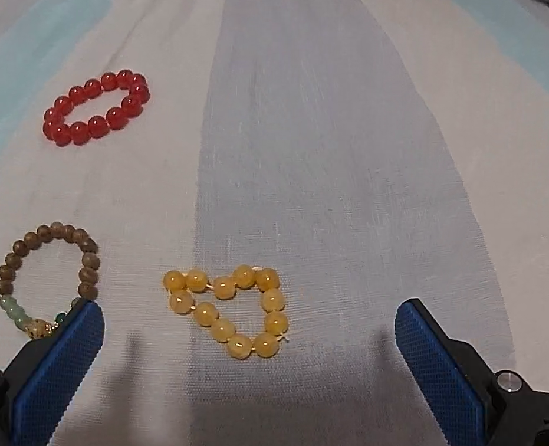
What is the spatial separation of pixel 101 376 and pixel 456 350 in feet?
0.446

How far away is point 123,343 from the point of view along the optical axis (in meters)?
0.143

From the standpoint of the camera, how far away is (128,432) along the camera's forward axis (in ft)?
0.405

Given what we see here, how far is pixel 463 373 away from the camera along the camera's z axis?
7.5cm

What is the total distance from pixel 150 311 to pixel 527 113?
11.76 inches

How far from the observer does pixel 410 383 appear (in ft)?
0.450

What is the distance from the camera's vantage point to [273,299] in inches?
6.03

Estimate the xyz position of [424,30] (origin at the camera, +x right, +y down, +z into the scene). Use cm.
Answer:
(14.9, -18.3, 29.5)

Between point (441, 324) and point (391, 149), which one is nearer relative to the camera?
point (441, 324)

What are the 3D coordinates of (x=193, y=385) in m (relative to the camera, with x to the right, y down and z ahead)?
(-0.032, 0.067, 0.136)

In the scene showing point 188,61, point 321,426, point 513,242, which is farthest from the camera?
point 188,61

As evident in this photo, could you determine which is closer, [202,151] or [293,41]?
[202,151]

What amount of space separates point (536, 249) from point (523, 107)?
138 millimetres

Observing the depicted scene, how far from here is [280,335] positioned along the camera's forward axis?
14.6cm

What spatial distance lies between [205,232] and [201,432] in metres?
0.092

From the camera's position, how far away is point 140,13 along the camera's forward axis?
311mm

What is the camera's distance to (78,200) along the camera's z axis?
18.1 centimetres
